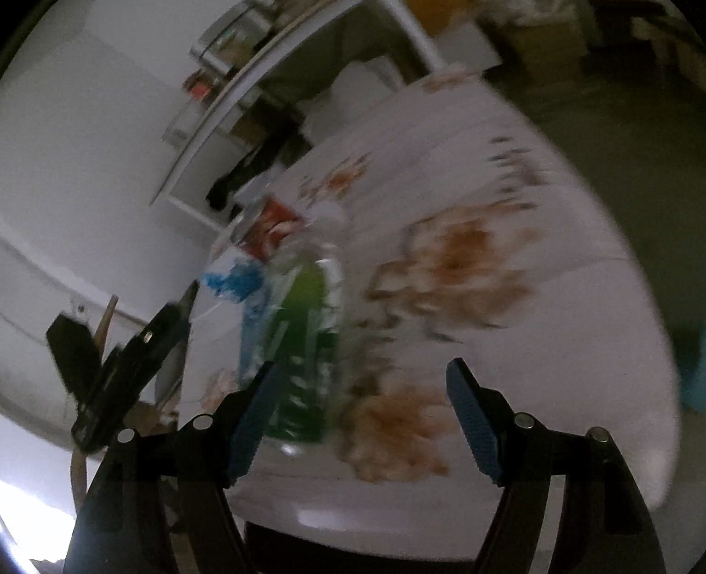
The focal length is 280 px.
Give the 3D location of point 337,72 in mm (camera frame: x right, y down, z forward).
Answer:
(-104, -1219, 1271)

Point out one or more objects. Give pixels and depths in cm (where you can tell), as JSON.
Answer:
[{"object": "floor", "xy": [633, 130]}, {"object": "green bottle", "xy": [307, 342], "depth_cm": 19.8}]

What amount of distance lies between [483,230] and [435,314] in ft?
0.24

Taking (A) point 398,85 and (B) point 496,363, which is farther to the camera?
(A) point 398,85

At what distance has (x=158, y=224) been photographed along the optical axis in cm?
143.4

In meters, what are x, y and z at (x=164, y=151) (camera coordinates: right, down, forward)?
(-1.316, -0.947, 1.480)

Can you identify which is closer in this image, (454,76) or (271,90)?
(454,76)

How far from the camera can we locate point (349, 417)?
20.0 cm

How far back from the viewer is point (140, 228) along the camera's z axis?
4.364ft

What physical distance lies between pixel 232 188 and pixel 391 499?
1293 millimetres

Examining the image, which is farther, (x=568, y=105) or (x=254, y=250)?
(x=568, y=105)

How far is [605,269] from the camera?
0.12 m

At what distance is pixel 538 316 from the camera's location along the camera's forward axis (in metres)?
0.14

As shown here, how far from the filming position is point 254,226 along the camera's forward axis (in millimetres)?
248

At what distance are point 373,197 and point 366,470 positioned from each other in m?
0.27

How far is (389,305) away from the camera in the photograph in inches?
8.86

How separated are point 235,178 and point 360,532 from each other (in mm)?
1288

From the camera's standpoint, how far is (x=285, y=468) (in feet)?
0.70
